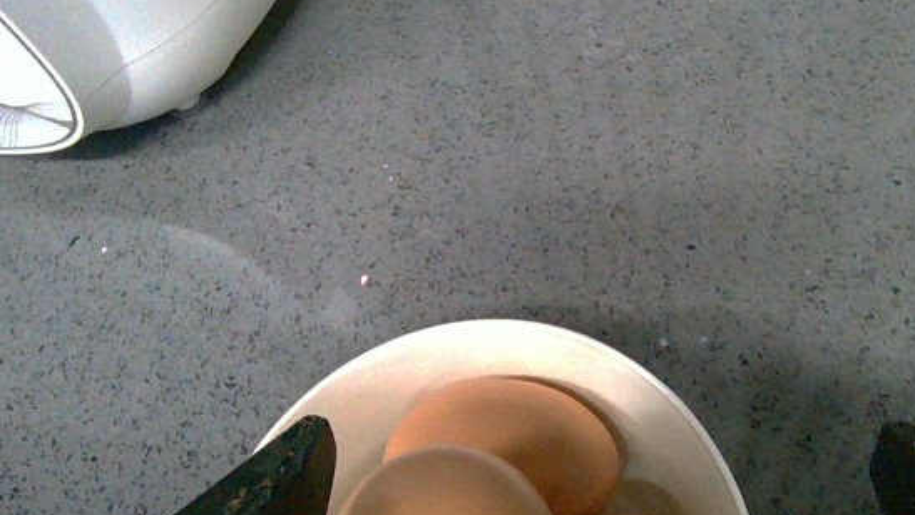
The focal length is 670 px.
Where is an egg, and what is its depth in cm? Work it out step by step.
Position in the image: (526, 422)
Edge pixels: (418, 401), (615, 486)
Size in pixels = √((615 - 418)² + (486 - 401)²) = 215 px
True size ≈ 5.2 cm
Depth = focal length × true size / size in pixels = 670 × 5.2 / 215 = 16.2 cm
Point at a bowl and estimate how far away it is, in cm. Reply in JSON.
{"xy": [678, 482], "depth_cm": 14.7}
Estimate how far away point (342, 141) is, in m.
0.276
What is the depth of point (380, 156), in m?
0.266
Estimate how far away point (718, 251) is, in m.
0.213
